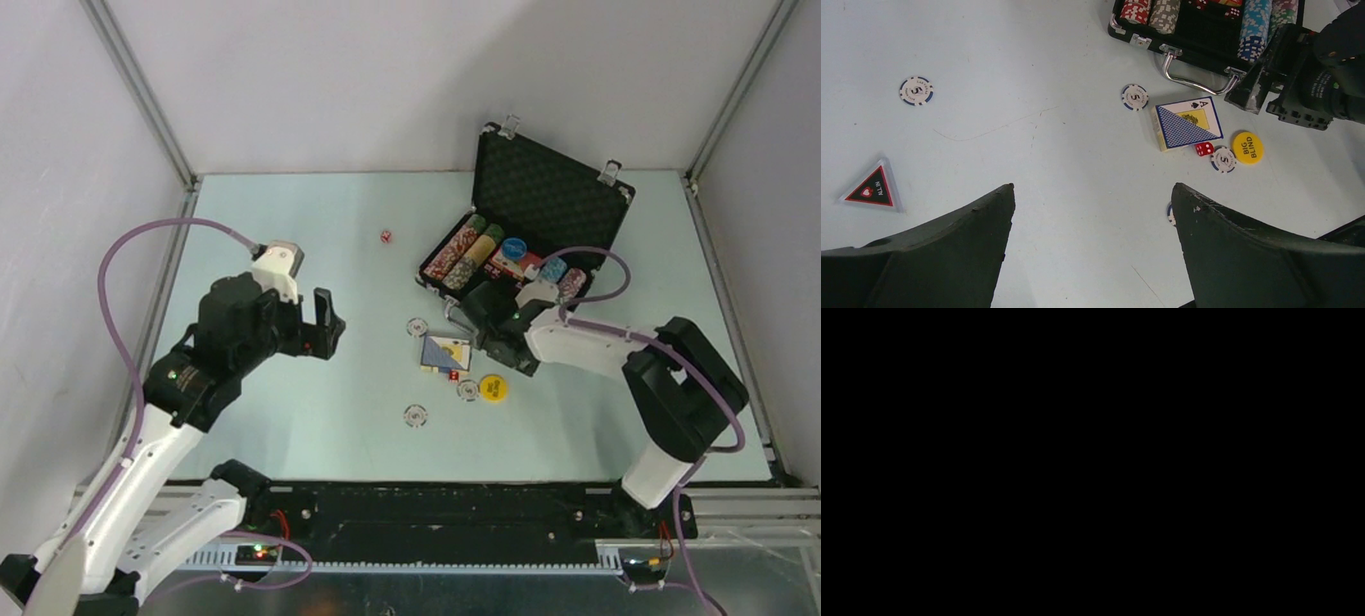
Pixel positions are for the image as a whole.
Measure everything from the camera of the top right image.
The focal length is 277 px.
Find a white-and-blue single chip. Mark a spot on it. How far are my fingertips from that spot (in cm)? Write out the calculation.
Where the fingertips would meet: pixel (1091, 190), depth ≈ 14.9 cm
White-and-blue single chip: pixel (1223, 160), depth ≈ 40.9 cm
Forward = object depth − fingertip depth = 40.9 − 14.9 = 26.0 cm
Right of the fingertips ≈ 19.3 cm
Down from the fingertips ≈ -1.1 cm
Straight-line distance = √(forward² + right² + down²) = √(26.0² + 19.3² + (-1.1)²) = 32.4 cm
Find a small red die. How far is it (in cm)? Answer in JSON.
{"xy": [1203, 149], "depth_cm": 39.5}
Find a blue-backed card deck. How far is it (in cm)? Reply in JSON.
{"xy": [1187, 124], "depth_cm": 39.1}
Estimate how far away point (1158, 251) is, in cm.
37.1
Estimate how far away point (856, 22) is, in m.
0.369
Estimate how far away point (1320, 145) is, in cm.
44.2
